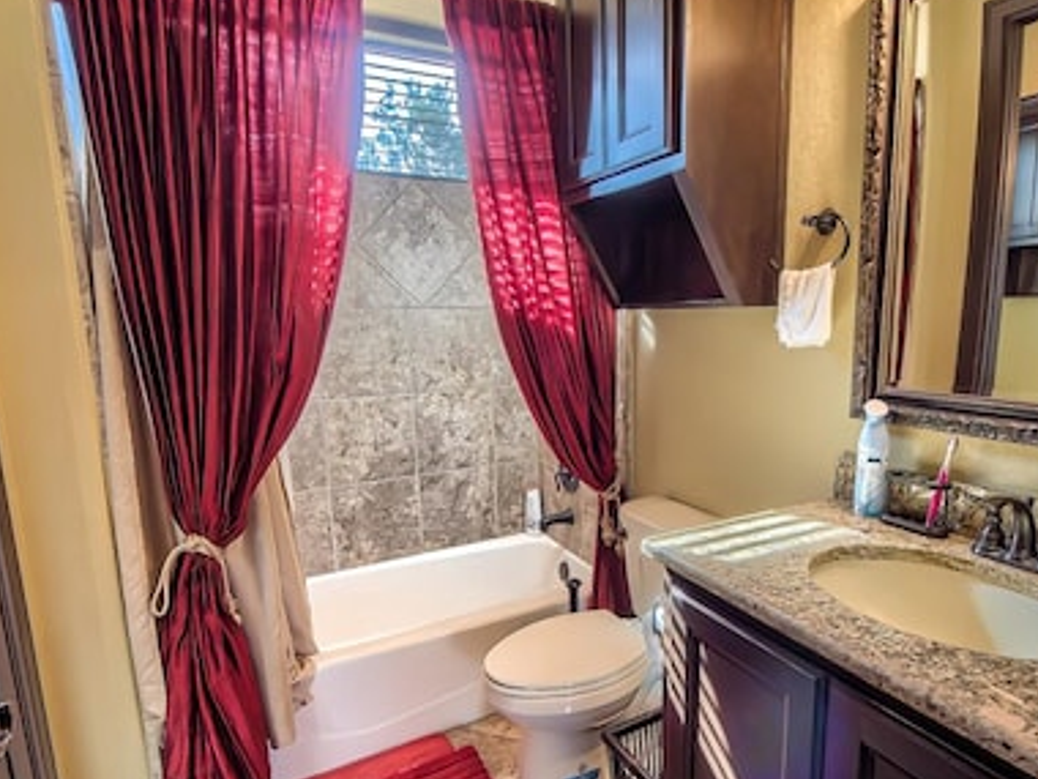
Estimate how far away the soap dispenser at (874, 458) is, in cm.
146.7
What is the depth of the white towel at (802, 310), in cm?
159.9
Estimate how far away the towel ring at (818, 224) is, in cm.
156.6
